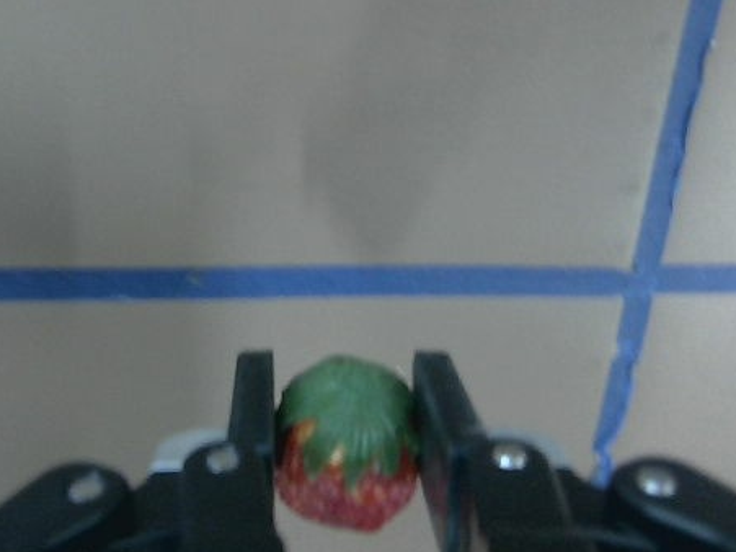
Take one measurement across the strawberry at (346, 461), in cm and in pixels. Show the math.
Actual size ~ 3.2 cm
Edges: (345, 526), (349, 358)
Apparent size = sqrt((349 - 345)**2 + (526 - 358)**2) = 168 px
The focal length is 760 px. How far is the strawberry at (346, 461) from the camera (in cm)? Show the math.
Depth = focal length * actual size / apparent size = 760 * 3.2 / 168 = 14.5 cm
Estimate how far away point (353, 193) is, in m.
0.21
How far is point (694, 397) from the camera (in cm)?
25.0
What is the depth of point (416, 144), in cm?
20.6
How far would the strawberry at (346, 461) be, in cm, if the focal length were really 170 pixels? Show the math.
Depth = focal length * actual size / apparent size = 170 * 3.2 / 168 = 3.2 cm
